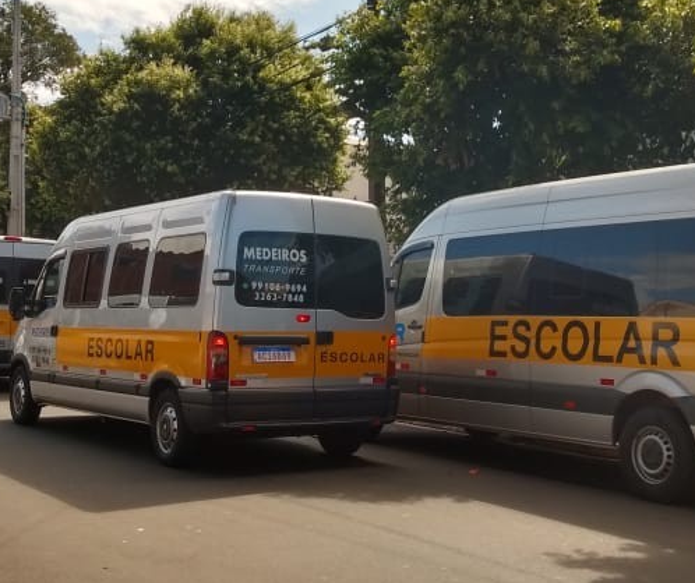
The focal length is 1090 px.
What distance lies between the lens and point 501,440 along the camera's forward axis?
1222 cm

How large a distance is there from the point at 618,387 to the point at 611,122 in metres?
7.00

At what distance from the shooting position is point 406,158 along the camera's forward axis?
16984mm

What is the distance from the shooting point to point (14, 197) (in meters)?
27.2

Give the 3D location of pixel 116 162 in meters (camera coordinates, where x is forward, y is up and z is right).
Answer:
(25.60, 3.05, -5.47)

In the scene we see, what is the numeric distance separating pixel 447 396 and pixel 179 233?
3076 millimetres

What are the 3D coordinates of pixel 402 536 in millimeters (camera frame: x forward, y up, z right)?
(7162, -1566, 351)

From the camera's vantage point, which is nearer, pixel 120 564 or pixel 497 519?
pixel 120 564

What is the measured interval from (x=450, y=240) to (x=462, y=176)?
571 cm

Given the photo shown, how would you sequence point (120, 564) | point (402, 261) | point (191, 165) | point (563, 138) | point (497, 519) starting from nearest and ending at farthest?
1. point (120, 564)
2. point (497, 519)
3. point (402, 261)
4. point (563, 138)
5. point (191, 165)

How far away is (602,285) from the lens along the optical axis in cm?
920

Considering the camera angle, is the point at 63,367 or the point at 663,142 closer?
the point at 63,367

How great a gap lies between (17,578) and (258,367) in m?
3.63

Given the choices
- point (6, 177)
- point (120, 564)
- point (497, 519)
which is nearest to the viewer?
point (120, 564)

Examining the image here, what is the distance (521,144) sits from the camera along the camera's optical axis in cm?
1540

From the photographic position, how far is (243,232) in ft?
30.9

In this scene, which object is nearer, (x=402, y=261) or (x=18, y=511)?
(x=18, y=511)

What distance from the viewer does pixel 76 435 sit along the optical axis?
12.2 metres

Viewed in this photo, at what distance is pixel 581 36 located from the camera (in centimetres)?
1493

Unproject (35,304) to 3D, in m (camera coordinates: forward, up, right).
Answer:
(12.73, -0.15, -3.65)

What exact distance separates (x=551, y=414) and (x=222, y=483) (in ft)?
9.40

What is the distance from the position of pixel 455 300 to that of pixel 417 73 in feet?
19.3

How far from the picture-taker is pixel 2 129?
39.2m
